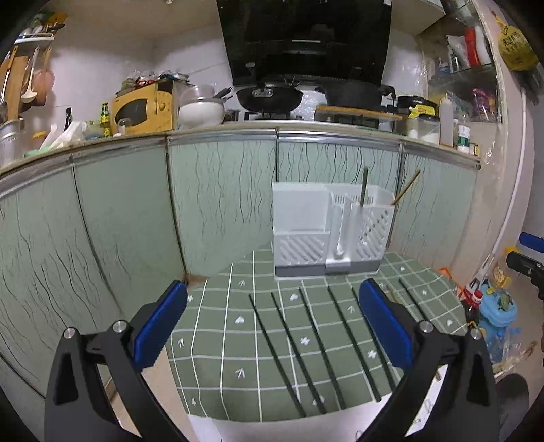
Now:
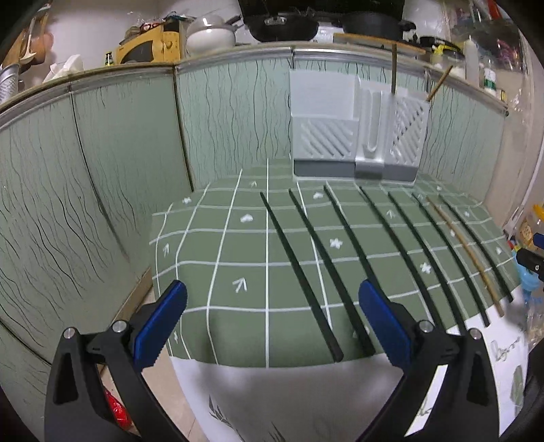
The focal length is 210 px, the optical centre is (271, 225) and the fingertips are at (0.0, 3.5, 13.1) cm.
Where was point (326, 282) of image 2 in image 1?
[297, 369]
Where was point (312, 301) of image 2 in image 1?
[287, 383]
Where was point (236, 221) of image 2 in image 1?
[232, 323]
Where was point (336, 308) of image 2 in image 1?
[303, 387]
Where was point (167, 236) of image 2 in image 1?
[180, 331]
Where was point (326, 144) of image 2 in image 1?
[301, 253]
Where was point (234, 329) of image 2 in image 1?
[238, 400]
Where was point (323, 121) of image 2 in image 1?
[300, 236]
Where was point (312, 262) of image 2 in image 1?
[287, 356]
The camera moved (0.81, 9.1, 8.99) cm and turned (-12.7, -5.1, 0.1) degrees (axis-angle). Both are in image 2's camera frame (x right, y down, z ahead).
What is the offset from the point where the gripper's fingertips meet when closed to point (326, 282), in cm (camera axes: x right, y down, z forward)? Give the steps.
Match in image 1: (297, 369)
Lens distortion: too large to triangulate
Estimated depth ~ 17.8 cm
Right of the camera ~ 4.9 cm
Down from the camera ~ 5.1 cm
Offset = (right, down, depth) - fingertips = (4.9, 5.1, 17.8) - (0.0, 3.5, 13.1) = (4.9, 1.6, 4.7) cm
Between the fingers? no
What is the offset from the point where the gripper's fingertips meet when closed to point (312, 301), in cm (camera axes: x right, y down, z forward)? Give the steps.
Match in image 1: (287, 383)
Lens distortion: too large to triangulate
Estimated depth ~ 16.3 cm
Right of the camera ~ 3.4 cm
Down from the camera ~ 6.3 cm
Offset = (right, down, depth) - fingertips = (3.4, 6.3, 16.3) - (0.0, 3.5, 13.1) = (3.4, 2.8, 3.2) cm
Between the fingers? no
